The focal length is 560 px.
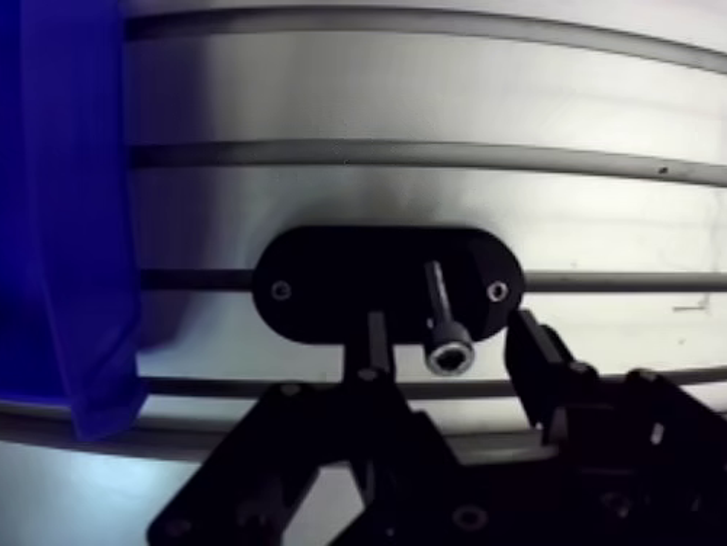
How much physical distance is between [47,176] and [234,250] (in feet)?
0.293

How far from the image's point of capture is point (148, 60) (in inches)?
7.35

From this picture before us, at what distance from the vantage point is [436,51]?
190 millimetres

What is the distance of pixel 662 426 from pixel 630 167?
129 millimetres

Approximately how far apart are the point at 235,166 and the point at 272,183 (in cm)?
1.5

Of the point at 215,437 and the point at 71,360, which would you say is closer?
the point at 71,360

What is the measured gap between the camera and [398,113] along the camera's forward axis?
197 millimetres

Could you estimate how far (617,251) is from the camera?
0.711 ft

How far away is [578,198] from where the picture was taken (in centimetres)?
20.9

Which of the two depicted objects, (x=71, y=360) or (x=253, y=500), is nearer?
(x=253, y=500)

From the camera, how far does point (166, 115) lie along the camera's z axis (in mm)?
194

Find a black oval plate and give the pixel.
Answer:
[386, 283]

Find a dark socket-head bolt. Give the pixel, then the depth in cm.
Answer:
(447, 347), 17.0 cm

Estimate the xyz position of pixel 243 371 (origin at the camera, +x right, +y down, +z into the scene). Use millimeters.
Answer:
(-51, 41, 229)

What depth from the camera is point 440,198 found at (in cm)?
20.8

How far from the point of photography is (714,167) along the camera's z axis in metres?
0.212

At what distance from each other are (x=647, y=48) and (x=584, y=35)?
0.030 m

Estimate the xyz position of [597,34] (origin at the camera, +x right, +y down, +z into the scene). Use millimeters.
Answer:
(92, -94, 192)

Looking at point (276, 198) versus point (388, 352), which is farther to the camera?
point (276, 198)
